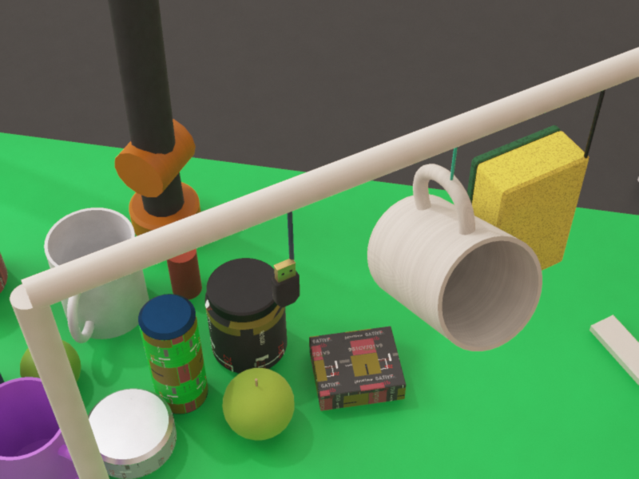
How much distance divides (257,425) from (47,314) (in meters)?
0.455

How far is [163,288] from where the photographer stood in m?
1.095

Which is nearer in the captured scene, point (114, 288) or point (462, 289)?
point (462, 289)

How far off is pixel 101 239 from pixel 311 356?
0.260 metres

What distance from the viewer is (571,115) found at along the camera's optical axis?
2.644 metres

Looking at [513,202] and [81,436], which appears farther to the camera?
[513,202]

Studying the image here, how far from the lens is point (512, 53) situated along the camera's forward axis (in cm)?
282.3

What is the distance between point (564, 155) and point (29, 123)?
2207mm

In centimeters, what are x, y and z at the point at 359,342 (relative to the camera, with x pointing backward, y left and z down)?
(-100.9, -4.1, 10.6)

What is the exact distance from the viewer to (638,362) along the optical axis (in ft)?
3.314

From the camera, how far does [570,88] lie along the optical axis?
58.6 centimetres

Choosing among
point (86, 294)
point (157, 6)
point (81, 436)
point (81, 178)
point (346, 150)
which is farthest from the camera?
point (346, 150)

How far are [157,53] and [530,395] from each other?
505 millimetres

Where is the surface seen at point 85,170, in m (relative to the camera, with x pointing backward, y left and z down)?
(-1.221, 0.290, -0.086)

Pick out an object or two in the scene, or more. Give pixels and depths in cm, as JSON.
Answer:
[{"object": "sponge", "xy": [530, 190], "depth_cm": 64.8}, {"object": "jar", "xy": [244, 316], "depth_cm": 94.3}]

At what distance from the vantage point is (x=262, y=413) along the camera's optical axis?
92.2 cm

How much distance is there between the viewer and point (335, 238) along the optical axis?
114.3 centimetres

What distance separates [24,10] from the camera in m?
2.980
